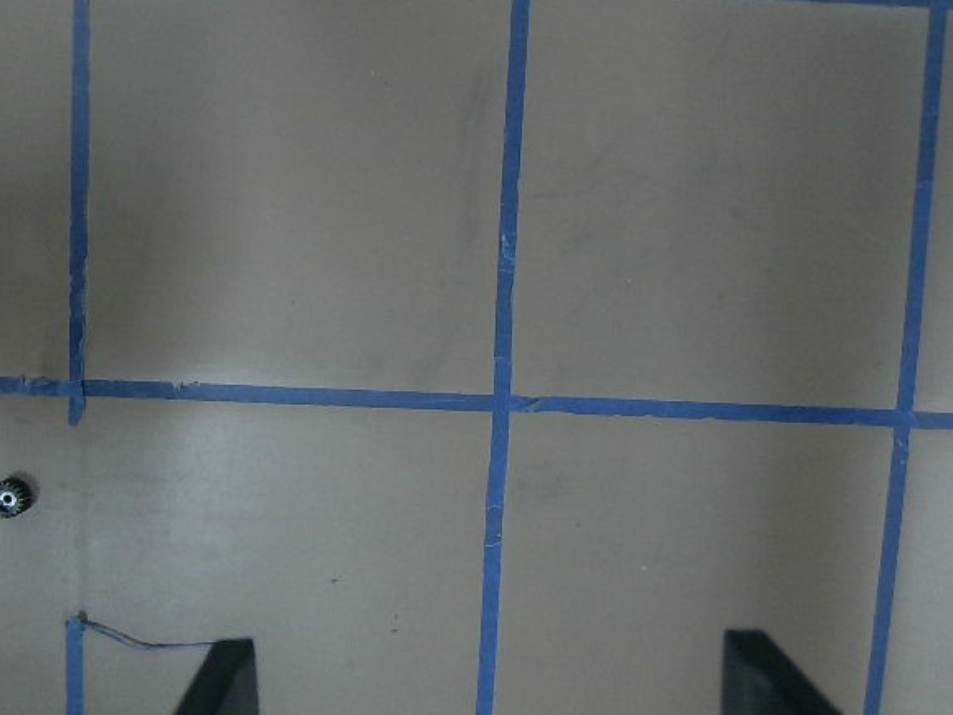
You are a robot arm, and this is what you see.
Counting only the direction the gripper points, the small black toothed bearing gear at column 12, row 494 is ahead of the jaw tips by twenty-eight centimetres.
